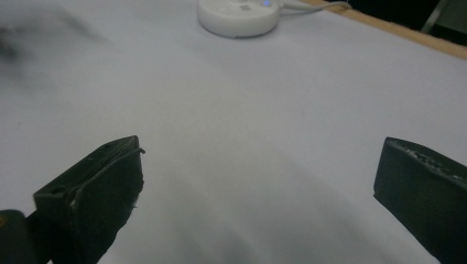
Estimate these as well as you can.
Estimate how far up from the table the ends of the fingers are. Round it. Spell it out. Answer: Three inches.
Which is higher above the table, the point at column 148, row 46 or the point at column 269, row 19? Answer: The point at column 269, row 19.
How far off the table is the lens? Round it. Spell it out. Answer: Six inches.
